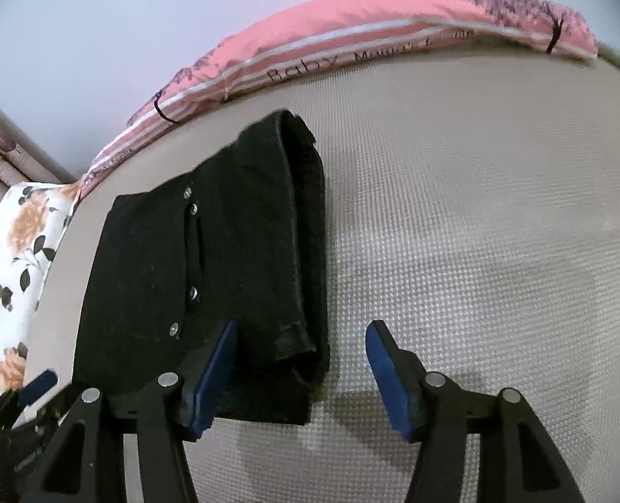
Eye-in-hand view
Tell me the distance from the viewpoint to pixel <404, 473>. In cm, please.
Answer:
10.0cm
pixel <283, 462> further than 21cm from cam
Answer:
No
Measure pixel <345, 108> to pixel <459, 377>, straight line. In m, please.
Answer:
0.247m
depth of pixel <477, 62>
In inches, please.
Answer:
8.7in
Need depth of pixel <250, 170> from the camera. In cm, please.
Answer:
15.6cm
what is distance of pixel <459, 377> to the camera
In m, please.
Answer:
0.114m
